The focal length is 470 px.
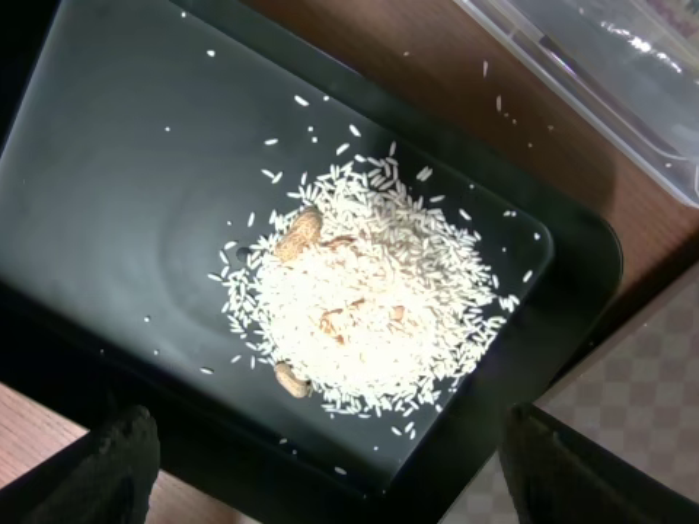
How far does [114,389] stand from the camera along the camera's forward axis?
226mm

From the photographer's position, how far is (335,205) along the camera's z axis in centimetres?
21.5

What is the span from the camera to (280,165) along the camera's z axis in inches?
8.39

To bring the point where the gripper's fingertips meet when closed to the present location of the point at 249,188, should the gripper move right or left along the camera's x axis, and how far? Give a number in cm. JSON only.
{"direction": "left", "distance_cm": 4.0}

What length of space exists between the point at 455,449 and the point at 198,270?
0.149m

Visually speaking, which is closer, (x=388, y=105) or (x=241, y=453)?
(x=388, y=105)

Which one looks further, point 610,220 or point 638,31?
point 610,220

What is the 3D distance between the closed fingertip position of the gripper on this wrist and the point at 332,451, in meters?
0.164

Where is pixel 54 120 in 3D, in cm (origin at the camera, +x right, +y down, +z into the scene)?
(-13.7, -6.6, 21.1)

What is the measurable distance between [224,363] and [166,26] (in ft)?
0.519

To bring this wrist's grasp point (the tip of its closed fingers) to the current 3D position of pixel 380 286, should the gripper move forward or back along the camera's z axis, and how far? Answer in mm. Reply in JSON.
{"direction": "forward", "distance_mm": 123}

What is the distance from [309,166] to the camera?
213 millimetres

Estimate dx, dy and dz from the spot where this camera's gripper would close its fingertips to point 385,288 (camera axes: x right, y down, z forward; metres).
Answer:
(0.022, -0.022, 0.123)

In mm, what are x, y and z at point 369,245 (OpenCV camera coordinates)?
(9, -8, 216)

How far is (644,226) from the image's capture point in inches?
8.65

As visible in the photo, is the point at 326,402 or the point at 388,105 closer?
the point at 388,105

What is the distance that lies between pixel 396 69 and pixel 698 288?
0.170 meters

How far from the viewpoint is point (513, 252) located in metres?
0.221

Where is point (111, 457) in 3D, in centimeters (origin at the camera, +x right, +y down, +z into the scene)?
(-3.9, 3.2, 7.5)

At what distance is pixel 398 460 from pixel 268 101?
18.9 centimetres

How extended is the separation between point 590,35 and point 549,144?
45 mm

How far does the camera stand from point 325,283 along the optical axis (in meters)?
0.219

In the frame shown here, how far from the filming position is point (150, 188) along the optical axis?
0.712 ft

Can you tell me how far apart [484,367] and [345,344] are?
6.8 centimetres

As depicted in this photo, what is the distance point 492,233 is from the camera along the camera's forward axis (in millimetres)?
219
